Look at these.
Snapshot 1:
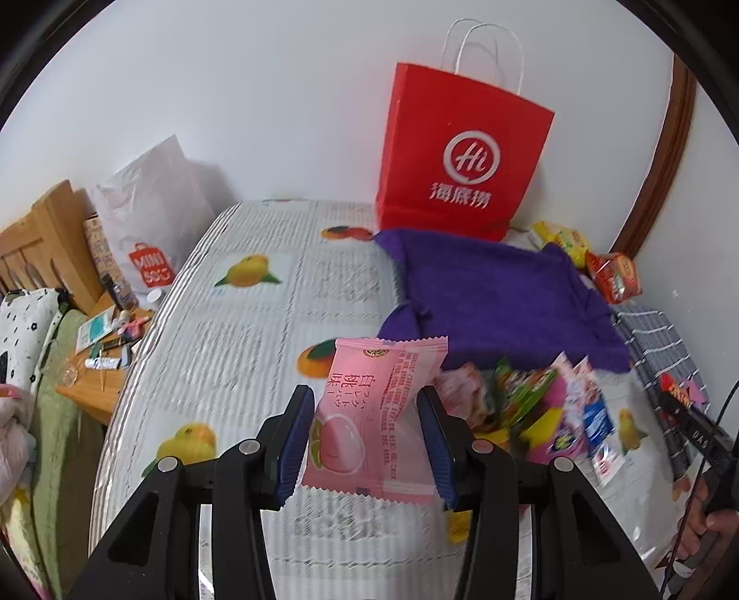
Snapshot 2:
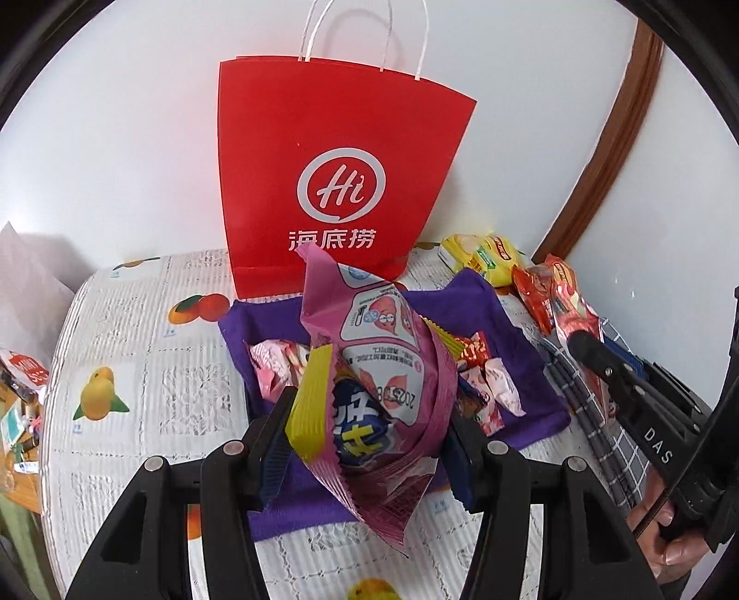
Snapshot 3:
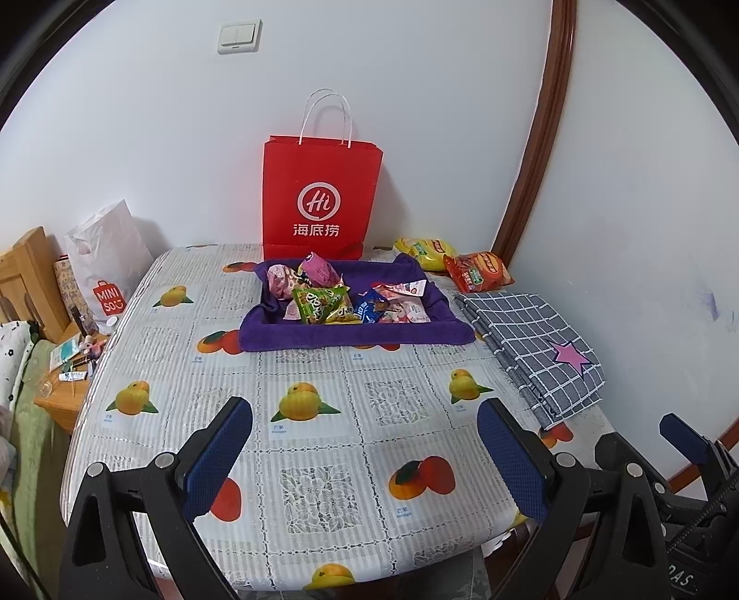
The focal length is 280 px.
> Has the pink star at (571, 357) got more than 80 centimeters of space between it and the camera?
No.
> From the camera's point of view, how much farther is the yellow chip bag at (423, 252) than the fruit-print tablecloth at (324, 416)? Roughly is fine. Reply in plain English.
Approximately 33 centimeters.
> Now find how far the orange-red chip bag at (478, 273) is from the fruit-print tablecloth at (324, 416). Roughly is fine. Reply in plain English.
The distance is about 50 centimeters.
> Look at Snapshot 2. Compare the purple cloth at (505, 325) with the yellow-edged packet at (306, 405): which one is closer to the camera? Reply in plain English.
The yellow-edged packet is closer.
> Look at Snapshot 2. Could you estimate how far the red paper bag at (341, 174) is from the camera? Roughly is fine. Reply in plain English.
Roughly 23 centimeters from the viewpoint.
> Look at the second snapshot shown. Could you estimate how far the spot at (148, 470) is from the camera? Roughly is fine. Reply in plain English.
The depth is 6 centimeters.
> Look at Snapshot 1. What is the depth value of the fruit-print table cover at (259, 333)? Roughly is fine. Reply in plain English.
Somewhere near 28 centimeters.
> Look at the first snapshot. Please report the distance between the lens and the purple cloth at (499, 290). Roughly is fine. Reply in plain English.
I'd estimate 37 centimeters.
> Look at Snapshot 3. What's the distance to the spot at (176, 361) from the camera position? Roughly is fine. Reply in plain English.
Approximately 35 centimeters.
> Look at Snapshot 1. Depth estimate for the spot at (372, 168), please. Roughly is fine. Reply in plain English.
Looks like 46 centimeters.
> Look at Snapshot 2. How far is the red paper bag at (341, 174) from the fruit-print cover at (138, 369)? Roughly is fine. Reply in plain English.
Estimated: 29 centimeters.
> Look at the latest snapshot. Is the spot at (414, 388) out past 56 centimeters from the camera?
No.
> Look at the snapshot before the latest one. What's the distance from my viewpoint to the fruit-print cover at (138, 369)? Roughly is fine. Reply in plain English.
The fruit-print cover at (138, 369) sits about 23 centimeters away.
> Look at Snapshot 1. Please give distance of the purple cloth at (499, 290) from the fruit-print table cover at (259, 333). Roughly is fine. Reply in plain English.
I get 32 centimeters.
